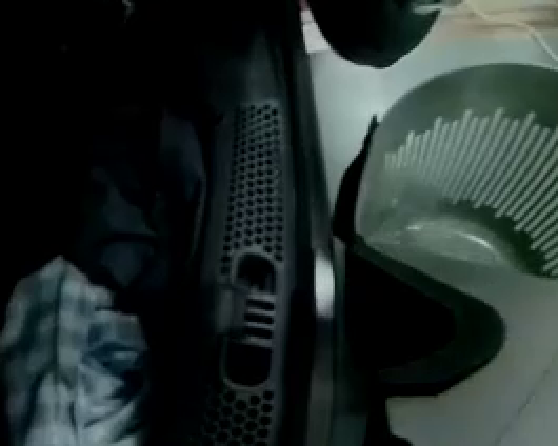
Compared with the spot at (x=295, y=36), is the spot at (x=377, y=175) closer to the camera?
a. No b. Yes
Answer:
a
Compared with the spot at (x=300, y=219), is the spot at (x=257, y=272) closer to the camera?
a. No b. Yes
Answer:
b
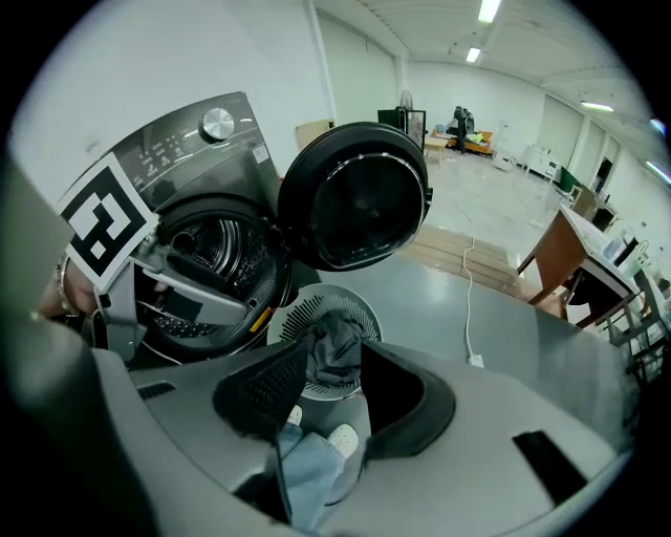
Compared with the spot at (x=436, y=231), is the spot at (x=254, y=219) closer to the camera?
a. Yes b. No
Answer:
a
Compared with the spot at (x=231, y=160), is the spot at (x=352, y=293) closer to the camera?
a. No b. Yes
Answer:
a
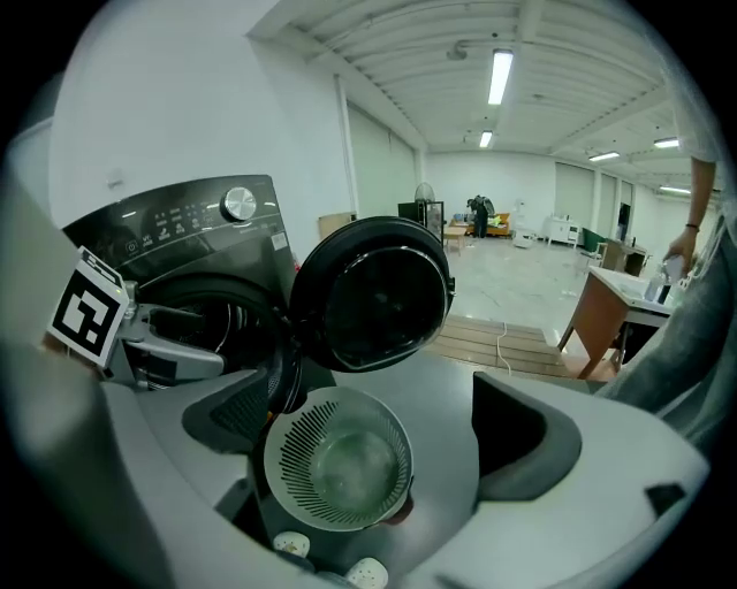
Compared with the spot at (x=463, y=296), is the spot at (x=483, y=241) closer to the camera?
a. No b. Yes
Answer:
a
Compared with the spot at (x=430, y=153), is the spot at (x=513, y=316) closer to the camera?
a. Yes b. No
Answer:
a
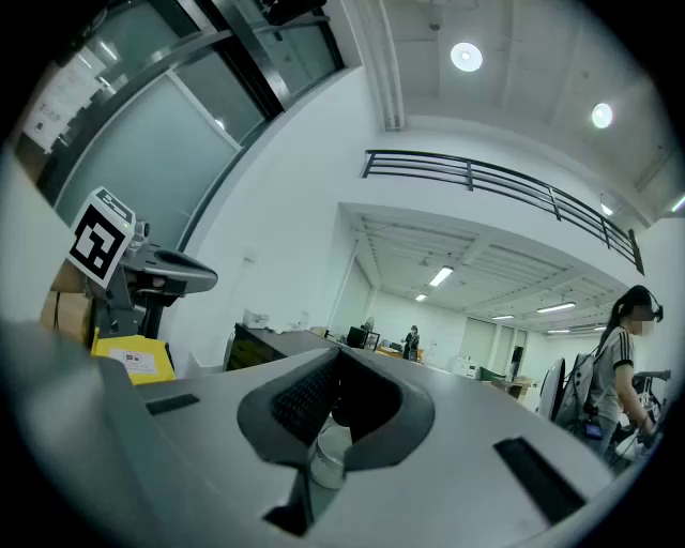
Compared with the spot at (x=448, y=322), is the spot at (x=422, y=167) closer to the camera?
a. Yes b. No
Answer:
a
Compared with the spot at (x=246, y=254), is the spot at (x=425, y=134) closer to the camera?
a. Yes b. No
Answer:
b
